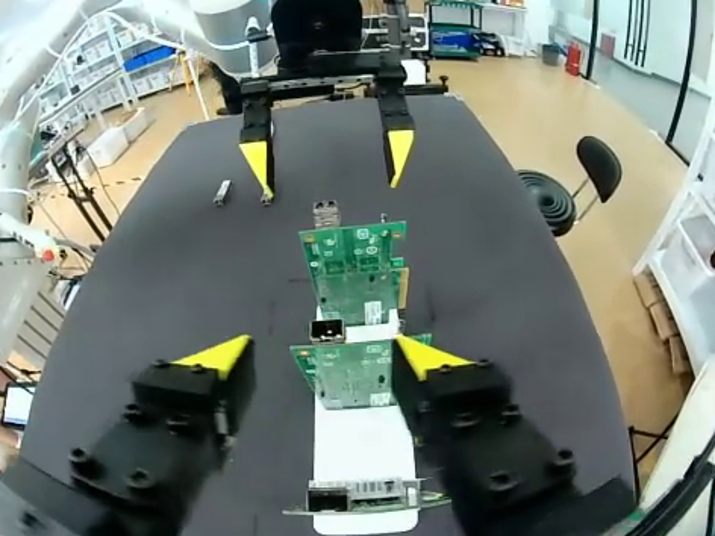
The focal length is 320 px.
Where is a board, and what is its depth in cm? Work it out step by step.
Pixel: (356, 270)
Opposite edges: (313, 279), (402, 272)
Apparent size = √((402 − 313)² + (279 − 272)²) = 89 px
Actual size ≈ 6.2 cm
Distance = focal length × actual size ÷ apparent size = 320 × 6.2 ÷ 89 = 22.3 cm
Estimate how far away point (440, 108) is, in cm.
61.5
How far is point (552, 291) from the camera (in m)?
0.29
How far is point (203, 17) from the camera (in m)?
0.30
